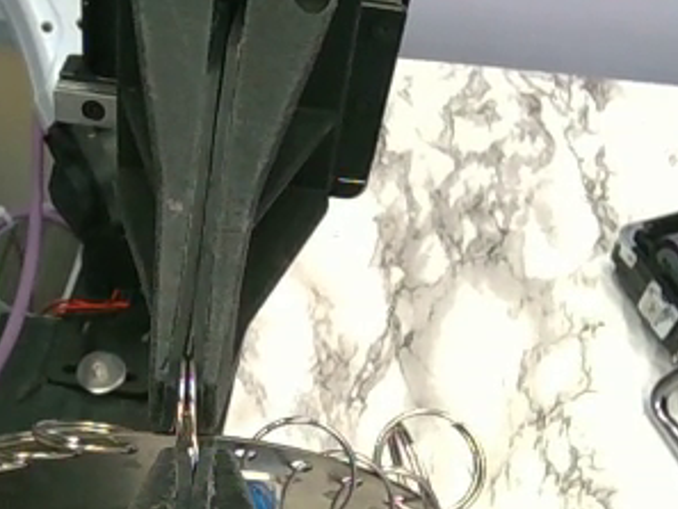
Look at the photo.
Input: Is the spot at <633, 17> or the spot at <259, 112> the nearer one? Return JSON.
Output: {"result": "spot at <259, 112>"}
Input: Is the spot at <126, 94> or the spot at <62, 188> the nearer one? Return JSON.
Output: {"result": "spot at <126, 94>"}
Input: Is the spot at <17, 90> or the spot at <28, 44> the nearer one? Return JSON.
Output: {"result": "spot at <28, 44>"}
Input: How far away from the viewer does the spot at <252, 160> sit in inches? Return JSON.
Output: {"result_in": 6.4}
Input: Compute the norm of the vector from the spot at <126, 94> to the spot at <17, 90>. Measure in inches. Return JSON.
Output: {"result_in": 21.6}
